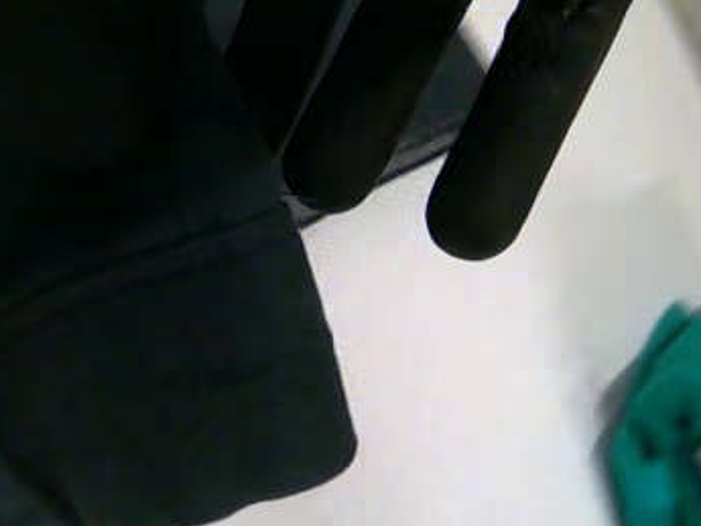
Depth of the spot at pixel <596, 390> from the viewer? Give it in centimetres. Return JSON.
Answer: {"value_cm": 39.9}
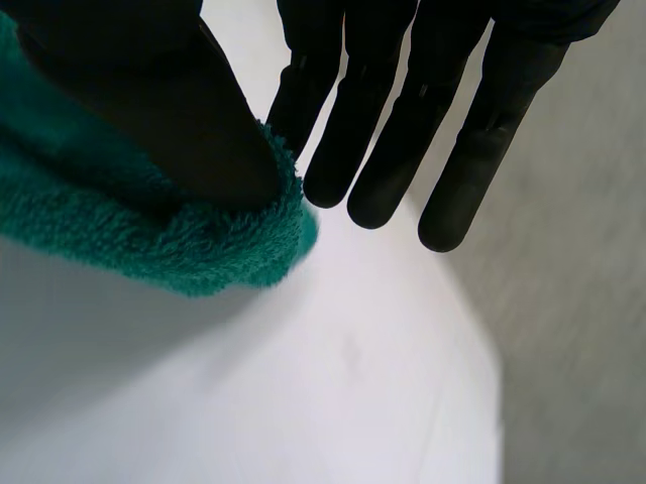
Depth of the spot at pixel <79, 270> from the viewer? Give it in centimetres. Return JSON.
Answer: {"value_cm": 17.9}
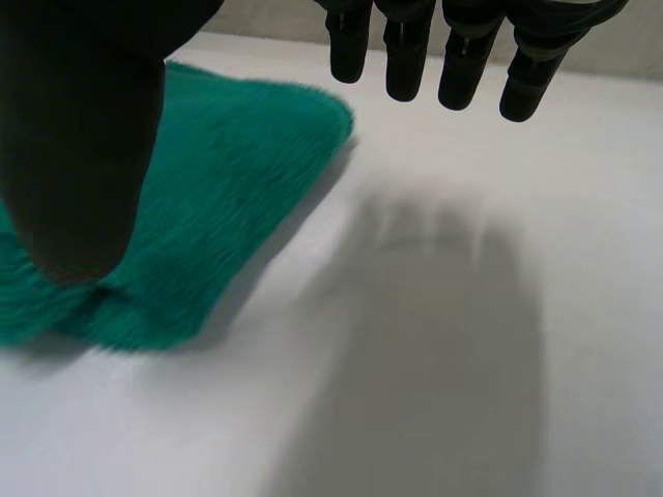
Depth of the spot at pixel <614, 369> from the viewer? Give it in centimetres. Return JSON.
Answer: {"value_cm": 13.9}
